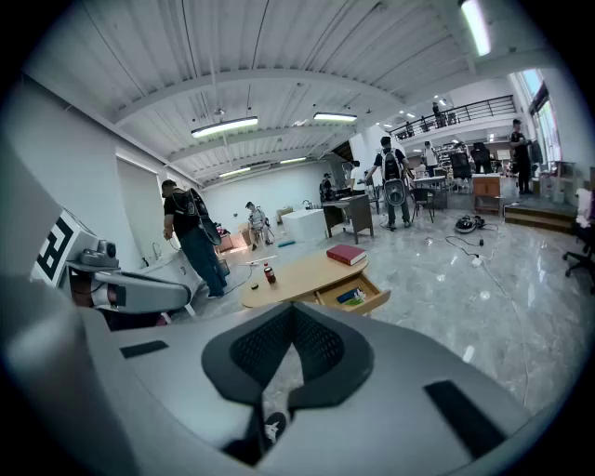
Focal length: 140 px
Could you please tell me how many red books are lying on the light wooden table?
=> Just one.
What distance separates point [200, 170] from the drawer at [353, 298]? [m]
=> about 5.62 m
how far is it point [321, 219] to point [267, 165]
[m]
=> about 3.47 m
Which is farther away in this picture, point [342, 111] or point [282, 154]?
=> point [282, 154]
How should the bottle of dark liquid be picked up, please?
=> Upright, gently around its body.
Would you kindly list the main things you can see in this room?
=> There are people, desks, chairs, a wooden table with an open drawer, a dark bottle, a red book, ceiling lights and a railed upper level.
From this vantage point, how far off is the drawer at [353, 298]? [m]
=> about 0.78 m
